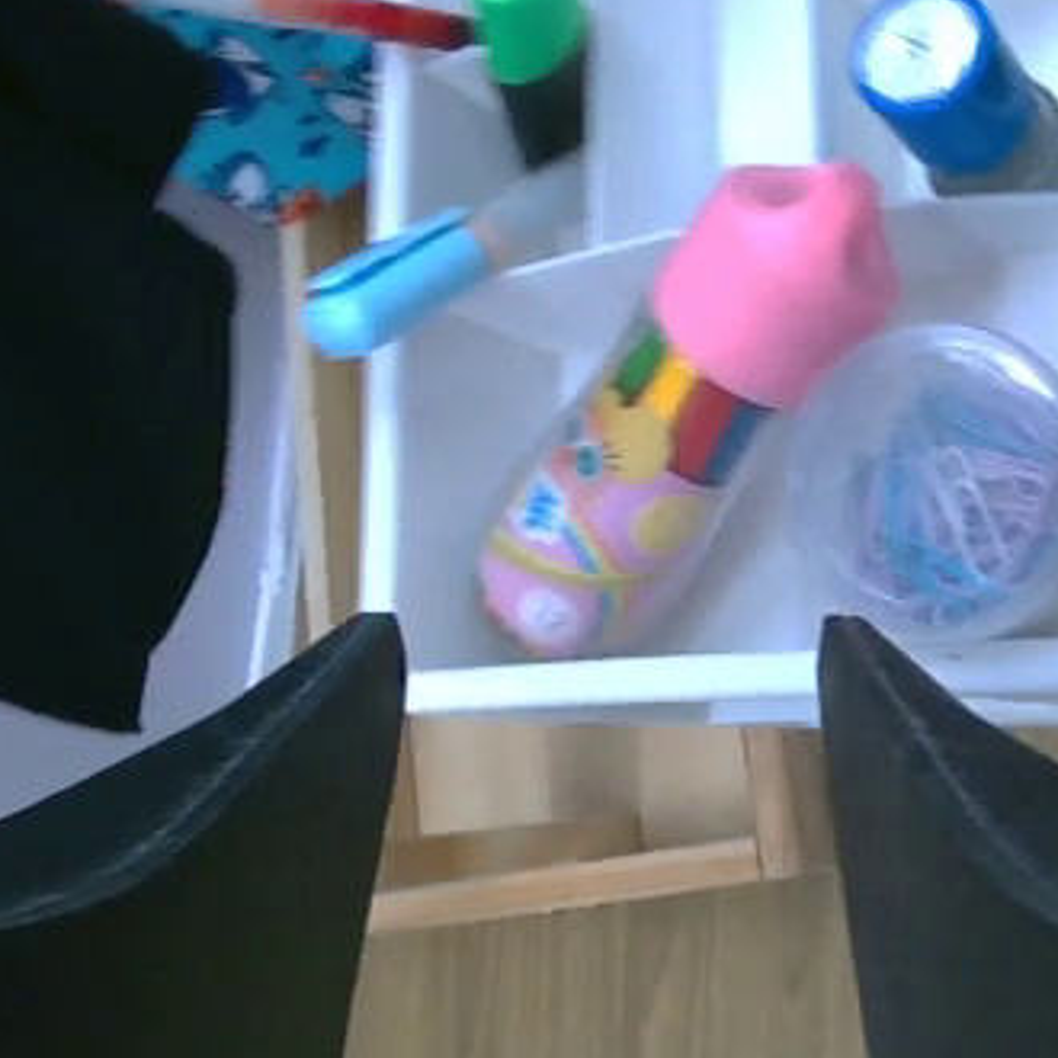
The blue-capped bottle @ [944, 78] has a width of 25 mm.
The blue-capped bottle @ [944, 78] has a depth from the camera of 232 mm.
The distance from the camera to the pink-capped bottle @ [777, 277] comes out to 234 mm.
